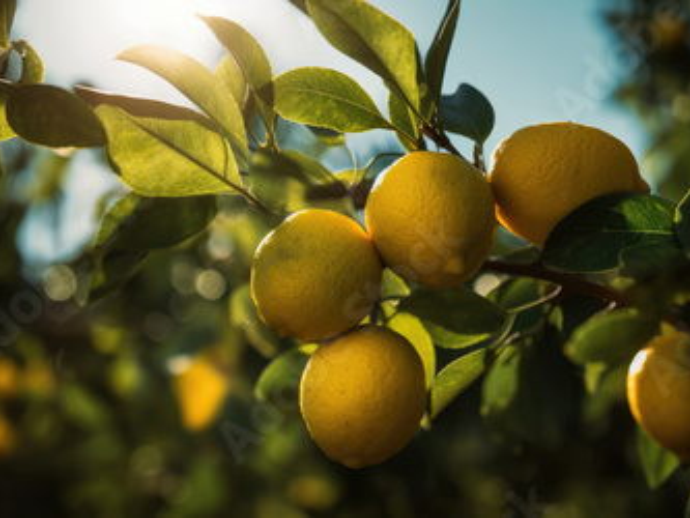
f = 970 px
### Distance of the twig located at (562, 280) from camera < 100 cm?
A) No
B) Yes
B)

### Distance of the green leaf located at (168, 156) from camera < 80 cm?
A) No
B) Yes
B)

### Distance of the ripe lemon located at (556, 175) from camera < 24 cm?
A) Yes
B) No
B)

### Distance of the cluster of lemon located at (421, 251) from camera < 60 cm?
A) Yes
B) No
A)

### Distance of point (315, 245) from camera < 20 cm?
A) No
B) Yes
A)

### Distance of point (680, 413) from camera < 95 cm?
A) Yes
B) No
A)

